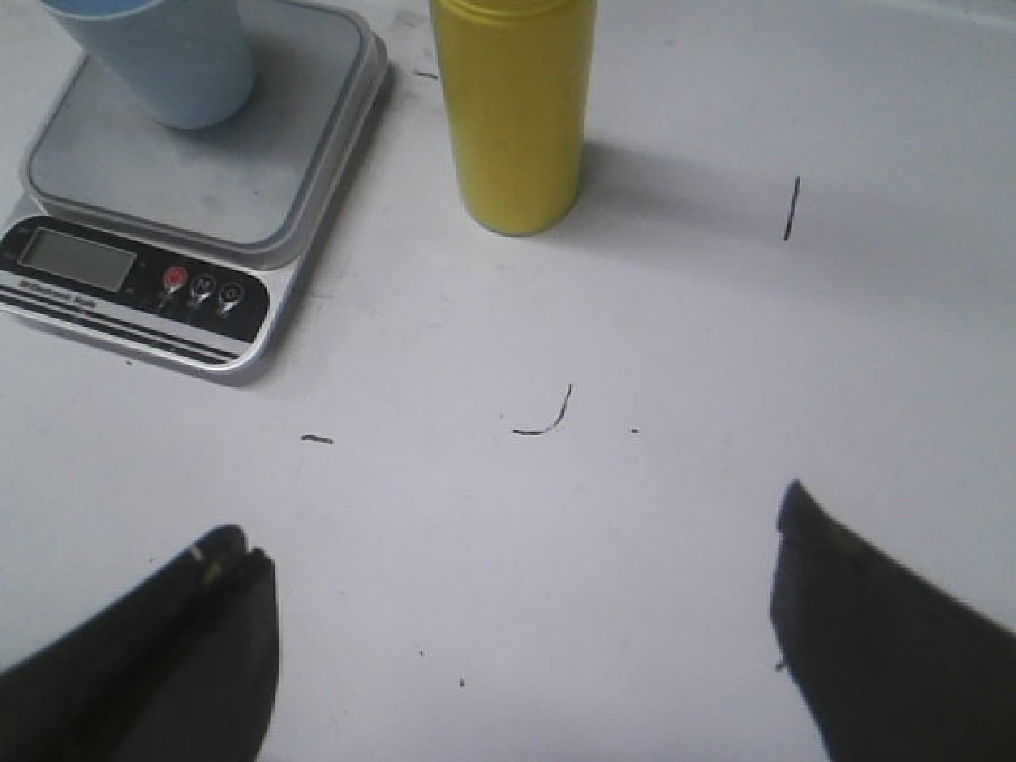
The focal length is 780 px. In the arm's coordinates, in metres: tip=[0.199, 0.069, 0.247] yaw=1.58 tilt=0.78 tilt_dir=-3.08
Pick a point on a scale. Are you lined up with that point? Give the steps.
Scale: pixel (156, 242)
Spot straight below the gripper: (550, 666)
Offset right in the picture ≈ -0.183 m
Offset up in the picture ≈ 0.194 m
Picture right, in the arm's axes = (cos(yaw), sin(yaw)) = (cos(1.58), sin(1.58)) = (-0.009, 1.000)
Picture up, in the arm's axes = (-sin(yaw), cos(yaw)) = (-1.000, -0.009)
Move = offset right · picture right + offset up · picture up = -0.183 · (-0.009, 1.000) + 0.194 · (-1.000, -0.009) = (-0.192, -0.185) m
Goal = tip + move = (0.199, 0.069) + (-0.192, -0.185) = (0.007, -0.116) m
Length of the move = √((-0.192)² + (-0.185)²) = 0.267 m
Lined up (within 0.02 m)? 0.267 ≥ 0.02, so no
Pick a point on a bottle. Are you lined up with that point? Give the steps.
Bottle: pixel (513, 56)
Spot straight below the gripper: (550, 666)
Offset right in the picture ≈ -0.004 m
Offset up in the picture ≈ 0.195 m
Picture right, in the arm's axes = (cos(yaw), sin(yaw)) = (cos(1.58), sin(1.58)) = (-0.009, 1.000)
Picture up, in the arm's axes = (-sin(yaw), cos(yaw)) = (-1.000, -0.009)
Move = offset right · picture right + offset up · picture up = -0.004 · (-0.009, 1.000) + 0.195 · (-1.000, -0.009) = (-0.195, -0.006) m
Goal = tip + move = (0.199, 0.069) + (-0.195, -0.006) = (0.004, 0.063) m
Length of the move = √((-0.195)² + (-0.006)²) = 0.195 m
Lined up (within 0.02 m)? 0.195 ≥ 0.02, so no
